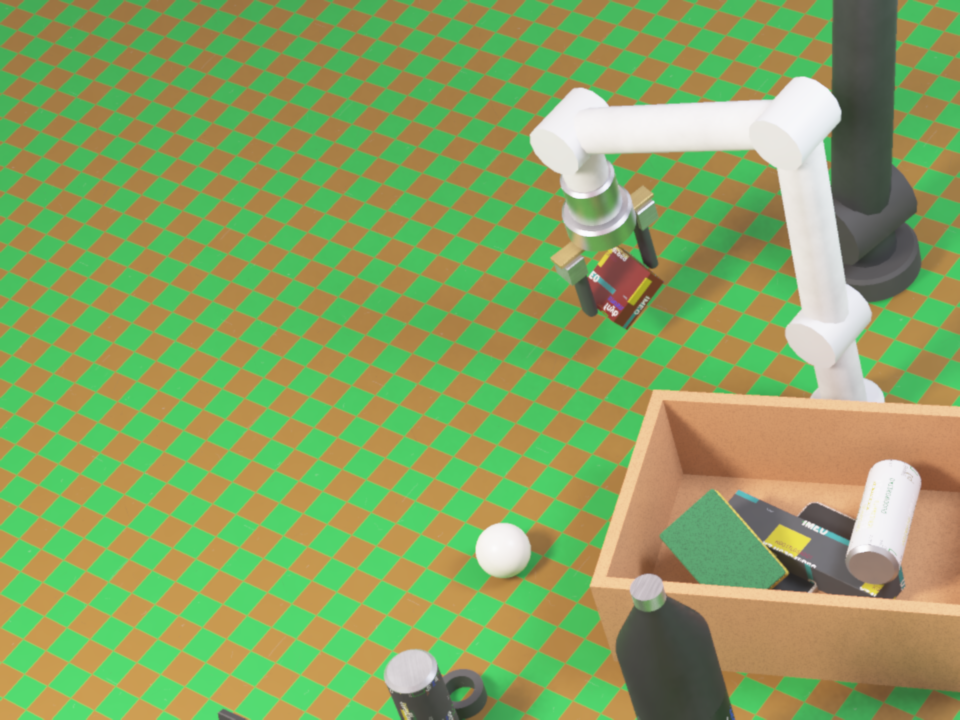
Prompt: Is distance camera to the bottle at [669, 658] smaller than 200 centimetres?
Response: no

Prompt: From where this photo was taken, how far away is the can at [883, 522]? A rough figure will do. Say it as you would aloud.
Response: two hundred ninety-nine centimetres

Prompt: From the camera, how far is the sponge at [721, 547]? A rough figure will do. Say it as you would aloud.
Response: three hundred four centimetres

